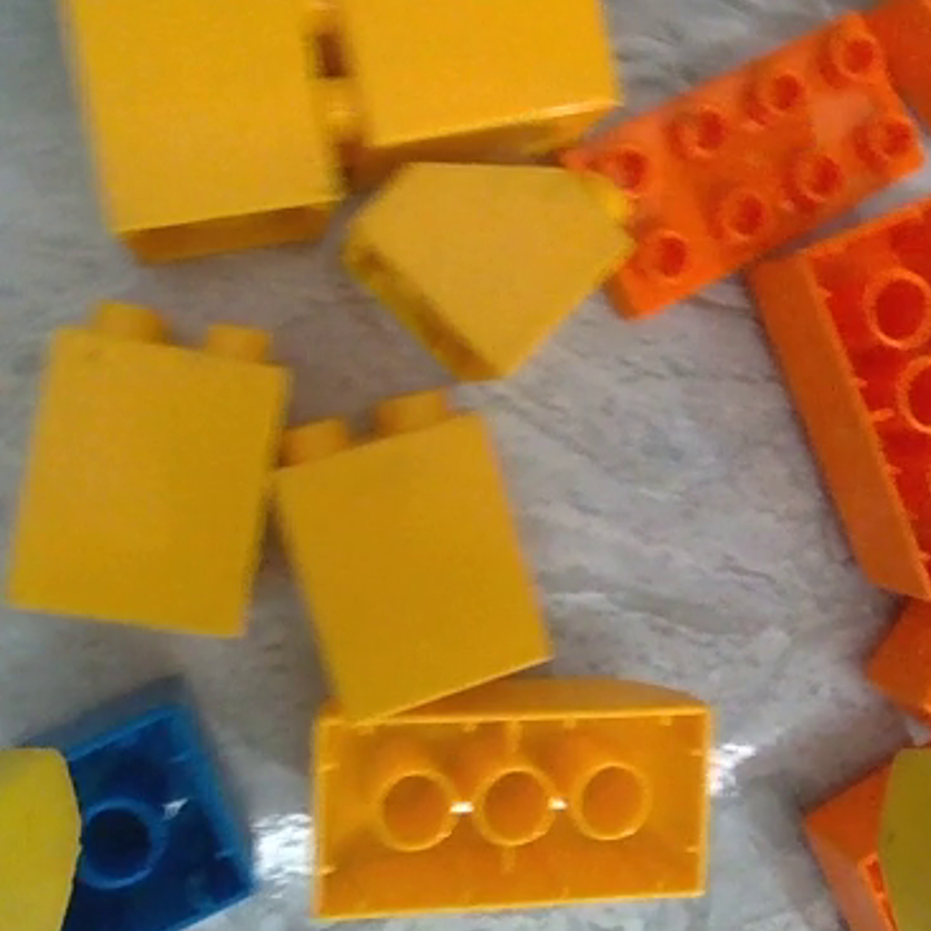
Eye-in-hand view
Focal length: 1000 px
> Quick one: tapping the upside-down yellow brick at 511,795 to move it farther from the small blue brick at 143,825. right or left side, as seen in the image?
Left.
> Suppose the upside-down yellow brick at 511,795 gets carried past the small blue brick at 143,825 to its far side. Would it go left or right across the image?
Left.
